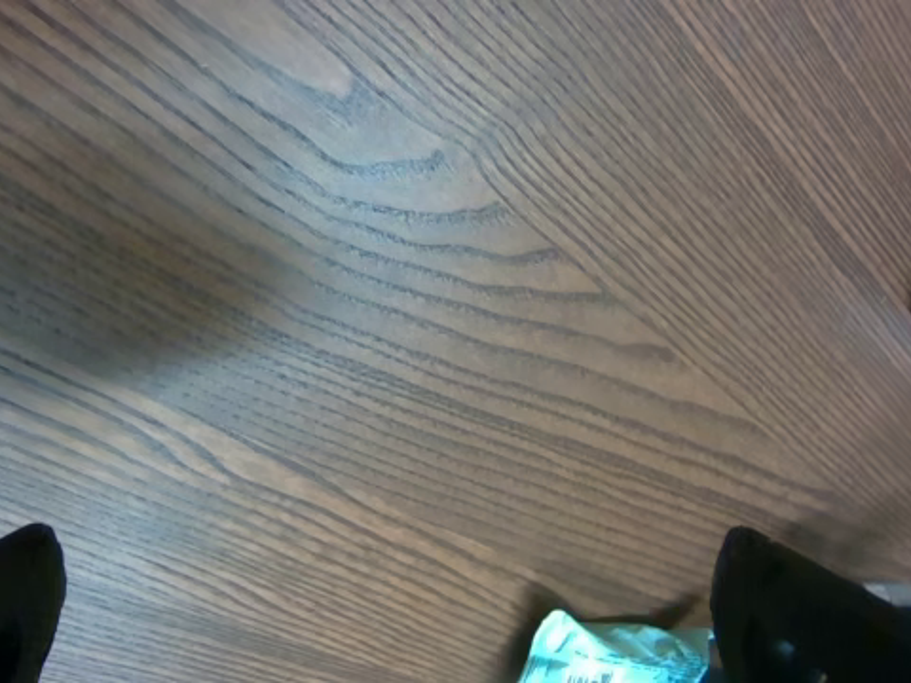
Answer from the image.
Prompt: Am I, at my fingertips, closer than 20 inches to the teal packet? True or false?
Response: true

